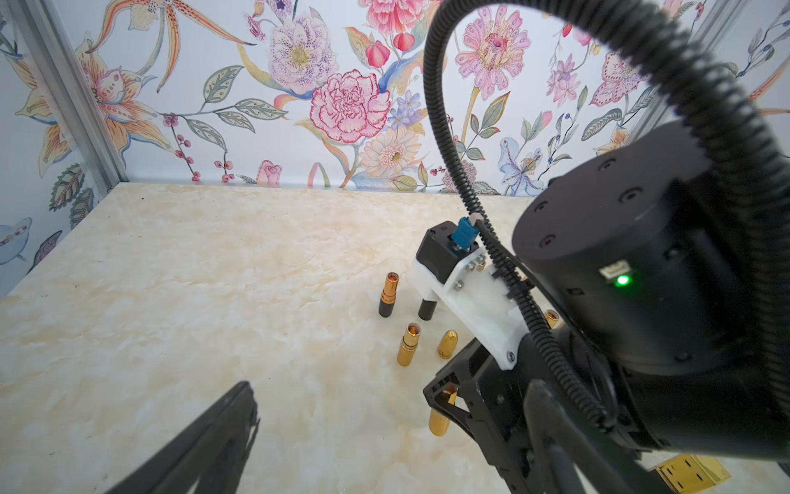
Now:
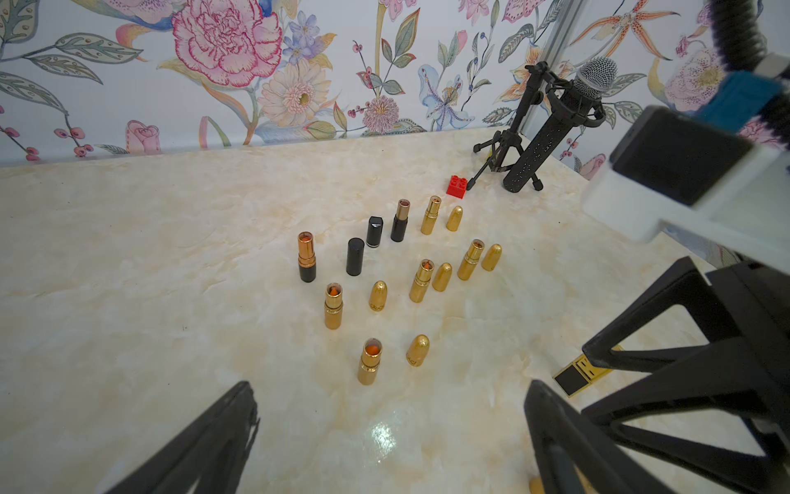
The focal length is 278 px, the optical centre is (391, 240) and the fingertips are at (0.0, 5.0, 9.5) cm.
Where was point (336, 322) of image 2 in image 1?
[407, 360]
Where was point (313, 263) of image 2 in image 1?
[393, 301]
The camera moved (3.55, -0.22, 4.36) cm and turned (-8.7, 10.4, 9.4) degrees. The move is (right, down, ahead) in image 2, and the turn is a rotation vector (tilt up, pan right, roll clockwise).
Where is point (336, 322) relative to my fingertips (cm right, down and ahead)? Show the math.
In image 1: (407, 360)
Lens distortion: small
With the camera's turn undone = (407, 360) rotated by (8.7, -10.4, -9.4) degrees = (372, 313)
Shift in x = 372 - 336 = 36 px
Pixels from centre = 372 - 391 = -19 px
Depth = (focal length * move right - pixels from centre * move ahead) / shift = (278 * 3.55 - (-19) * 4.36) / 36 = (986.9 - (-82.84)) / 36 = 1069.74 / 36 = 29.7 cm
Right of the camera ≈ -5.9 cm
Down from the camera ≈ 8.3 cm
Offset = (right, down, depth) - fingertips = (-5.9, 8.3, 29.7) - (0.0, 5.0, 9.5) = (-5.9, 3.3, 20.2) cm
Between the fingers? no
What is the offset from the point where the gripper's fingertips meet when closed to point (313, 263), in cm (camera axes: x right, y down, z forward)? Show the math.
In image 1: (393, 301)
Lens distortion: small
With the camera's turn undone = (393, 301) rotated by (8.7, -10.4, -9.4) degrees = (349, 261)
Shift in x = 349 - 313 = 36 px
Pixels from centre = 349 - 391 = -42 px
Depth = (focal length * move right - pixels from centre * move ahead) / shift = (278 * 3.55 - (-42) * 4.36) / 36 = (986.9 - (-183.12)) / 36 = 1170.02 / 36 = 32.5 cm
Right of the camera ≈ -9.1 cm
Down from the camera ≈ 2.5 cm
Offset = (right, down, depth) - fingertips = (-9.1, 2.5, 32.5) - (0.0, 5.0, 9.5) = (-9.1, -2.5, 23.0) cm
Between the fingers? no
